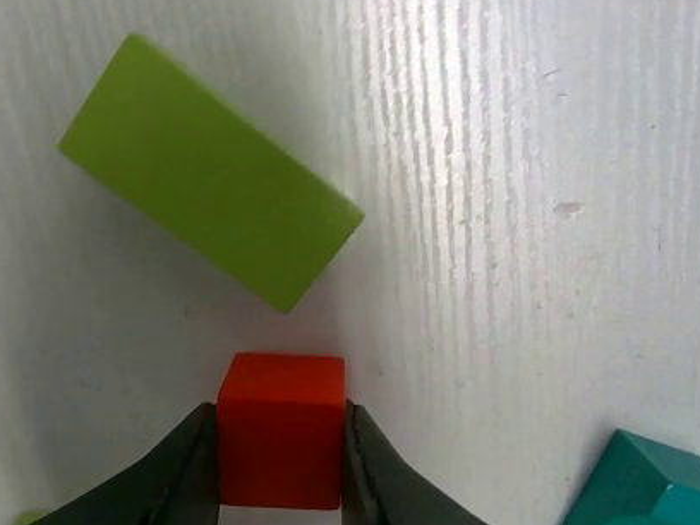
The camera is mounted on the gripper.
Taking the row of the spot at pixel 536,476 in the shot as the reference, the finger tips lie above it.
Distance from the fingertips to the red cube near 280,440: 0.017 metres.
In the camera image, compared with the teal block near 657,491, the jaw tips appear higher.
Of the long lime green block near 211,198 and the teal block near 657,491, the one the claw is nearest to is the long lime green block.
